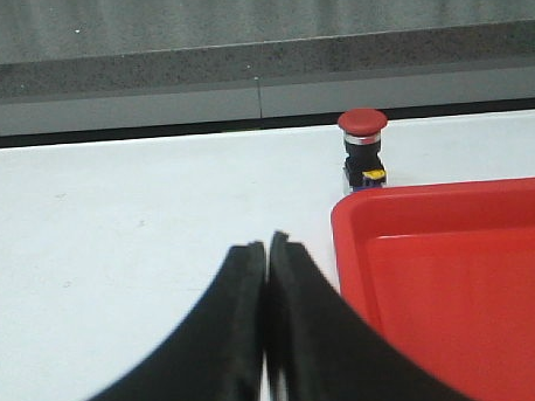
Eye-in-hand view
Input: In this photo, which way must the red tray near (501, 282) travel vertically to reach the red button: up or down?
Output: up
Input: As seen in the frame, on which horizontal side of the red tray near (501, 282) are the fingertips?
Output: left
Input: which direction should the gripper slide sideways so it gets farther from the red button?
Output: left
